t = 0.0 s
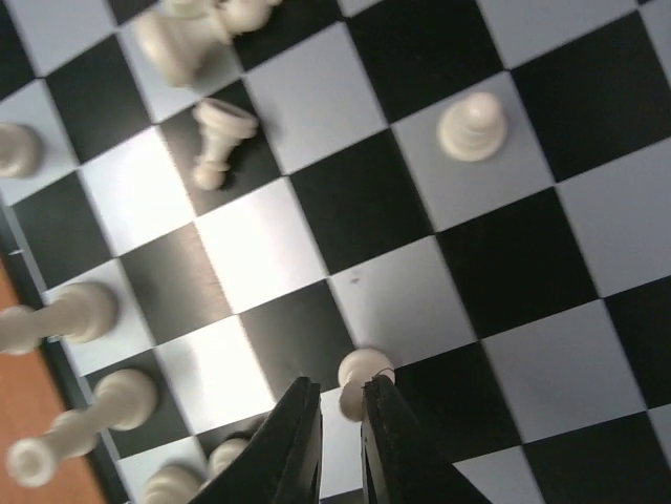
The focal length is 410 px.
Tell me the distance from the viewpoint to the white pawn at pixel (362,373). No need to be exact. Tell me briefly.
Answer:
Somewhere near 112 mm.
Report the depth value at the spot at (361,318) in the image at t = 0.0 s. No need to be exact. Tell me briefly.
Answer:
Close to 118 mm.
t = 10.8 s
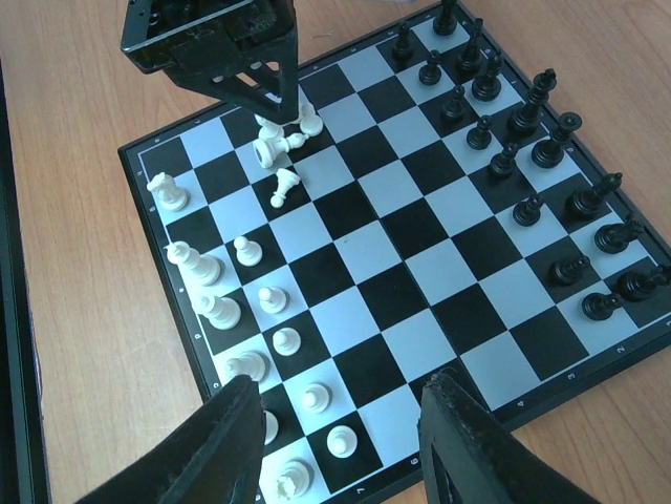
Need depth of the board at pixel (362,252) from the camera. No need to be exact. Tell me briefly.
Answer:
About 255 mm from the camera.
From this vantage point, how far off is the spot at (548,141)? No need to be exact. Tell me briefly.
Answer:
Roughly 250 mm.
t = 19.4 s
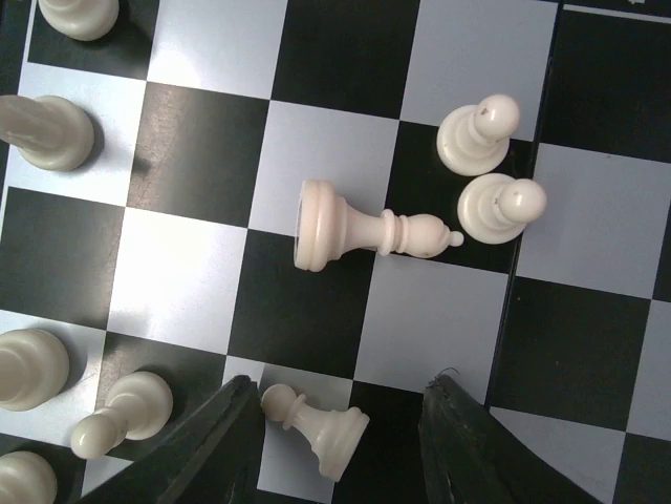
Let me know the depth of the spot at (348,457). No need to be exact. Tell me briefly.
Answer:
The spot at (348,457) sits about 93 mm away.
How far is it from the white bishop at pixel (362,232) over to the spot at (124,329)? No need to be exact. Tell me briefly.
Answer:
roughly 65 mm
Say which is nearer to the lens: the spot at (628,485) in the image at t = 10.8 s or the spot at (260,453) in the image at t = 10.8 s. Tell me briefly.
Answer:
The spot at (260,453) in the image at t = 10.8 s is in front.
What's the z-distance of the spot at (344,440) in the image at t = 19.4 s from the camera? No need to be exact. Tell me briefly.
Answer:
About 93 mm from the camera.
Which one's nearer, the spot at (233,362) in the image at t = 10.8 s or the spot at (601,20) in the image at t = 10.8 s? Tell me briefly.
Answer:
Pretty sure it's the spot at (233,362) in the image at t = 10.8 s.
